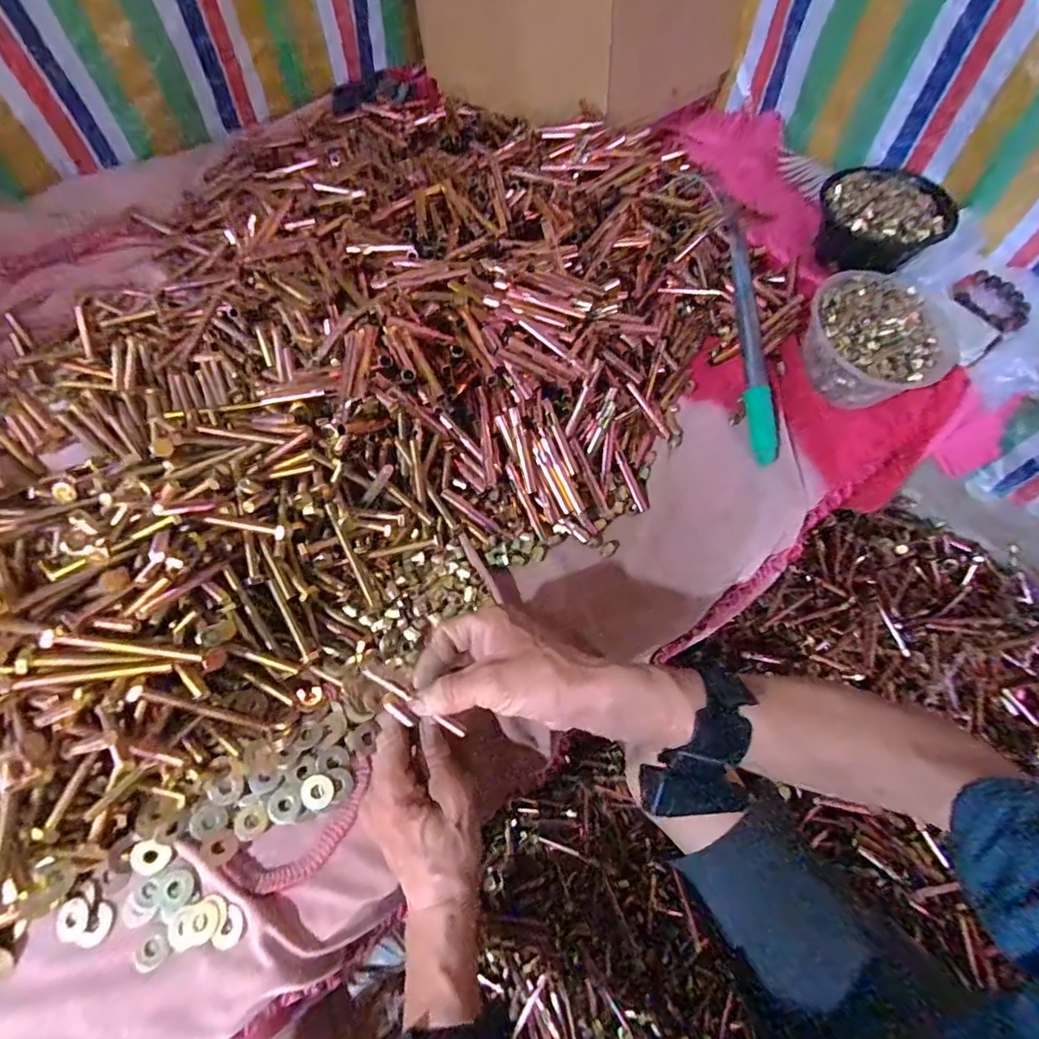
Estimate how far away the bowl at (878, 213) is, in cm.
70.5
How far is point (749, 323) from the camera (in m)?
0.600
